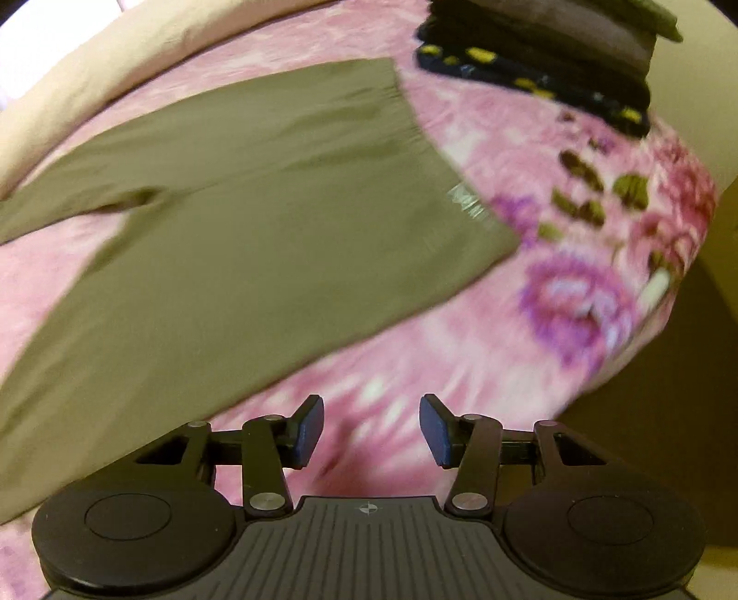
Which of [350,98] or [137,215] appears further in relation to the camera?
[350,98]

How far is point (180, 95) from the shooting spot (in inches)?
14.81

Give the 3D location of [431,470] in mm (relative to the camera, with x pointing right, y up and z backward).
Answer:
(34, -87, -183)

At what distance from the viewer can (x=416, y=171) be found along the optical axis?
26.7cm

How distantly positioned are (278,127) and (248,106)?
75mm

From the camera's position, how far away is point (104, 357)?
0.692 ft

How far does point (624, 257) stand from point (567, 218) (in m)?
0.06

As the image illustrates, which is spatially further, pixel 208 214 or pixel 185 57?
pixel 185 57

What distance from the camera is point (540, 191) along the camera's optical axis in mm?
261

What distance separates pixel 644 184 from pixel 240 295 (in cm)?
41.5

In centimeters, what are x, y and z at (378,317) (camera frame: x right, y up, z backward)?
(0.4, 0.1, -21.9)

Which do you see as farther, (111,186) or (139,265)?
(111,186)

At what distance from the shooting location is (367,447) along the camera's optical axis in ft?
0.62

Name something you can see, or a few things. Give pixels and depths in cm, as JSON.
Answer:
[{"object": "olive trousers", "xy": [240, 222], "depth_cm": 25.2}]

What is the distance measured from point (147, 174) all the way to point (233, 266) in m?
0.19

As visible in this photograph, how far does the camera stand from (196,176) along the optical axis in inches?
10.92

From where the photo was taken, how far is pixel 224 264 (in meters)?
0.24

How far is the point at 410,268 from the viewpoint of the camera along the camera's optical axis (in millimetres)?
230
